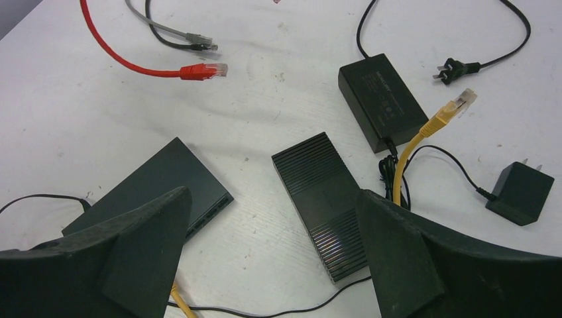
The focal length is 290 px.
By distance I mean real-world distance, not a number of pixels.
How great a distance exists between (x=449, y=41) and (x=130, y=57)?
465mm

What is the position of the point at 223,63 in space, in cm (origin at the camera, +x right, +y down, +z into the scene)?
(-8.1, -13.8, 41.5)

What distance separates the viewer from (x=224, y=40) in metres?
0.434

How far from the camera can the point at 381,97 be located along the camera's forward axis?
1.027 feet

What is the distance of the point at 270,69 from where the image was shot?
0.398 meters

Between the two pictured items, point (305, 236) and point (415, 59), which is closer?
point (305, 236)

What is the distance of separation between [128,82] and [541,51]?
1.826 ft

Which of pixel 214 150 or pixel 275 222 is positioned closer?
pixel 275 222

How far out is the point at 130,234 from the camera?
3.40 inches

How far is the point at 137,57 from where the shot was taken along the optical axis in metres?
0.444

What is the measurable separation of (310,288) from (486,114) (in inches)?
10.98

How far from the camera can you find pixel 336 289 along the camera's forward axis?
27.0cm

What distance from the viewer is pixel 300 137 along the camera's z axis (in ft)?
1.134

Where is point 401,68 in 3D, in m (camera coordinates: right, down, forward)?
(0.160, -0.117, 0.371)

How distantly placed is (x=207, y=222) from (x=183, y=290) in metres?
0.070

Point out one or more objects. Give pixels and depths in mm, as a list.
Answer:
- small wall adapter (520, 192): 264 mm
- switch (156, 186): 313 mm
- yellow plug (458, 103): 177 mm

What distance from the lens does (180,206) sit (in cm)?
13.1

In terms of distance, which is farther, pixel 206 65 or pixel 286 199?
pixel 286 199
